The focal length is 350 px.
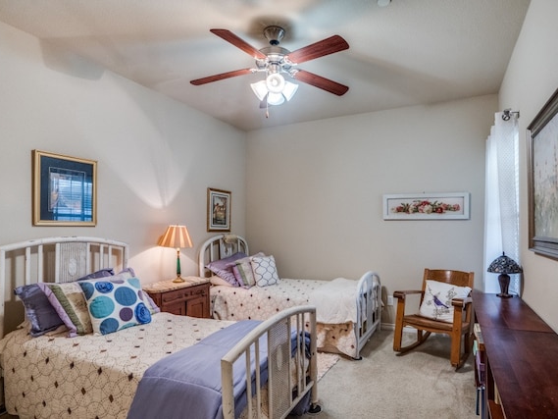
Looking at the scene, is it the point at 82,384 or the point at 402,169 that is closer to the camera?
the point at 82,384

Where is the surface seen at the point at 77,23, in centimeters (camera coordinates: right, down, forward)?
(-138, -128, 243)

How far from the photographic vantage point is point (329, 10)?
2.22m

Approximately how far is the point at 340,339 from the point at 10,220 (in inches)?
111

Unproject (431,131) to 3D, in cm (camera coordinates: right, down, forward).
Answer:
(173, -88, 396)

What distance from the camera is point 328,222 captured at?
4469 mm

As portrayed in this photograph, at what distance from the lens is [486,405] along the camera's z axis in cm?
157

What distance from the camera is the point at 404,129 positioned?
13.4 feet

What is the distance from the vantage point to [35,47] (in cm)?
264

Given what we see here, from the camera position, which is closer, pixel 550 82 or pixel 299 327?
pixel 550 82

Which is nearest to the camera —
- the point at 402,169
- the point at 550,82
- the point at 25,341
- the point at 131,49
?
the point at 550,82

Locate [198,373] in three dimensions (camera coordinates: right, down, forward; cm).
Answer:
(-37, 76, 164)

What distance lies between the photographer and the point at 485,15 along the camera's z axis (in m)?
2.26

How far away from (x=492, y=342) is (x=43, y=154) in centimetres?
308

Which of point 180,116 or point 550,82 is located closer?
point 550,82

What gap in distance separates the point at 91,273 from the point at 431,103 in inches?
151

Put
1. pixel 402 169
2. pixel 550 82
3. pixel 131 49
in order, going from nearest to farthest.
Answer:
1. pixel 550 82
2. pixel 131 49
3. pixel 402 169

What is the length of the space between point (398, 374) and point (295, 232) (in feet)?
7.24

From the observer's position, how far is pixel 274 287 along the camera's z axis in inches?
155

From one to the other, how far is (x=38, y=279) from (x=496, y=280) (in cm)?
348

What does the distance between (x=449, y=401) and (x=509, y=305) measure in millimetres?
832

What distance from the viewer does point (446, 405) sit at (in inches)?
94.7

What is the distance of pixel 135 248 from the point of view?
3.37 metres
